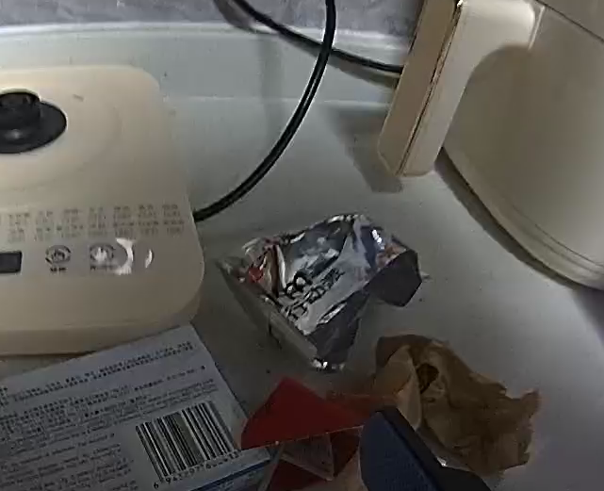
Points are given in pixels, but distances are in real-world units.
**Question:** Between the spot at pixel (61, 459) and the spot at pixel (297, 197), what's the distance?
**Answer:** 207 millimeters

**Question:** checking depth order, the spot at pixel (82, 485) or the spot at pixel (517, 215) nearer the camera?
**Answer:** The spot at pixel (82, 485)

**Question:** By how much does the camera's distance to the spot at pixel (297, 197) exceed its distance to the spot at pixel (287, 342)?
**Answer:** 111 millimeters

